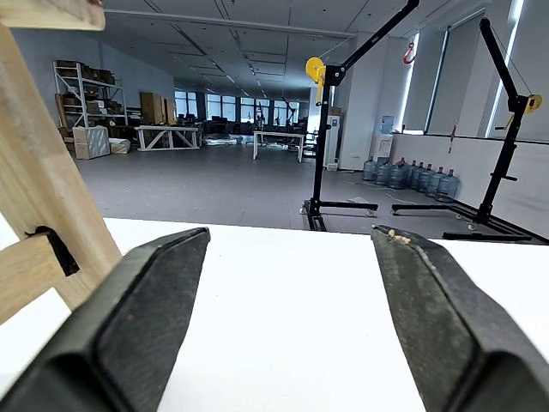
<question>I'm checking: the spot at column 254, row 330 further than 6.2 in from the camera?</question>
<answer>yep</answer>
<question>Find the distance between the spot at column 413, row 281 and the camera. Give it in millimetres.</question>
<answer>It's about 71 mm away.</answer>
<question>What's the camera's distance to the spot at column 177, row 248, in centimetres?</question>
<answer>7.7 cm, roughly.</answer>
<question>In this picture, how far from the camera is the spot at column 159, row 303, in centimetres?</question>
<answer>I'd say 6.7 cm.</answer>
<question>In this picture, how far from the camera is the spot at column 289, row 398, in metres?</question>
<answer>Approximately 0.178 m.</answer>
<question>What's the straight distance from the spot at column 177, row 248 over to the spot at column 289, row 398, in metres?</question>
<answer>~0.157 m</answer>
